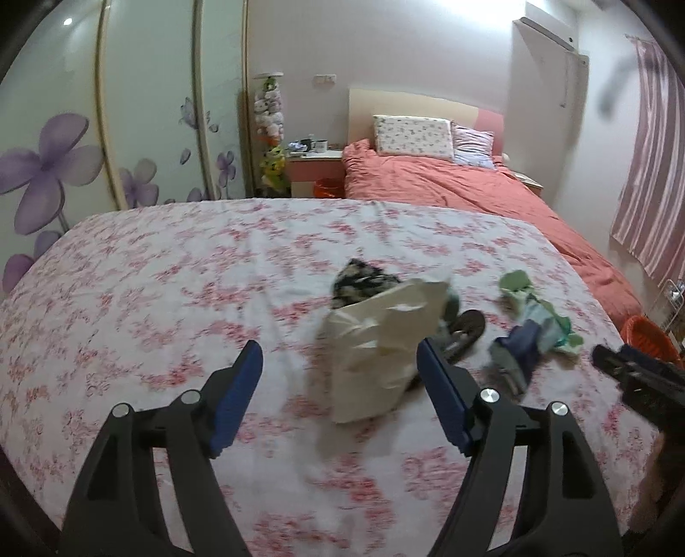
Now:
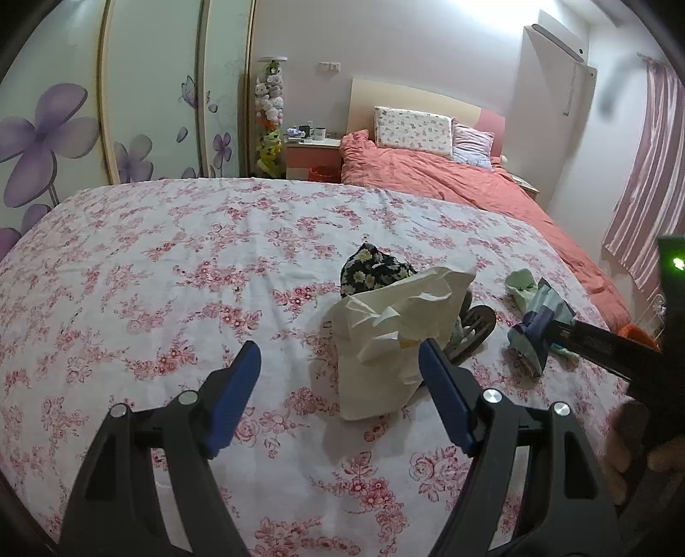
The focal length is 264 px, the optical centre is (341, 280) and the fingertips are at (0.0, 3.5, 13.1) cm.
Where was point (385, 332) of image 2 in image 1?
[364, 341]
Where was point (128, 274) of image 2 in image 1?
[140, 296]
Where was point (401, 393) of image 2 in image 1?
[387, 397]
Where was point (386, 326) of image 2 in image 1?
[366, 336]
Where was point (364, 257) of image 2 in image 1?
[352, 272]
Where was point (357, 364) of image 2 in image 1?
[344, 372]
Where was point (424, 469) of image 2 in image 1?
[412, 468]
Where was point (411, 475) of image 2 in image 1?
[398, 474]
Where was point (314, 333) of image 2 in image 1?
[309, 345]
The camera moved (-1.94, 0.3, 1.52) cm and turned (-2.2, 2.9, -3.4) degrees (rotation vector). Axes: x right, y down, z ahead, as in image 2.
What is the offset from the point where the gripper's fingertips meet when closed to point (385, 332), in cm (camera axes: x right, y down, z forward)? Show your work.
Match in image 1: (364, 341)
Lens distortion: small
With the camera's turn undone = (364, 341) rotated by (2.2, -2.9, 3.4) degrees = (347, 331)
Disparity in x = 347 - 385 = -38 px
Pixels from centre = 347 - 341 = 6 px
Depth = (focal length · move right - pixels from centre · move ahead) / disparity = (264 · (-1.94) - 6 · 1.52) / (-38) = (-512.16 - 9.12) / (-38) = -521.28 / (-38) = 13.7 cm
Right of the camera = (x - centre x) · depth / focal length = (385 - 341) · 13.7 / 264 = 2.3 cm
Down from the camera = (y - centre y) · depth / focal length = (332 - 280) · 13.7 / 264 = 2.7 cm
Offset = (right, down, depth) - fingertips = (2.3, 2.7, 13.7) - (0.0, 3.5, 13.1) = (2.3, -0.8, 0.6) cm
If I closed now, would that point be between the fingertips? maybe
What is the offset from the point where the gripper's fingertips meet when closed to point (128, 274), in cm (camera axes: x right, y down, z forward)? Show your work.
Match in image 1: (140, 296)
Lens distortion: too large to triangulate
Depth ≈ 21.8 cm
Right of the camera ≈ -23.3 cm
Down from the camera ≈ -0.7 cm
Offset = (right, down, depth) - fingertips = (-23.3, -0.7, 21.8) - (0.0, 3.5, 13.1) = (-23.3, -4.2, 8.7) cm
If I closed now, would that point be between the fingertips? no
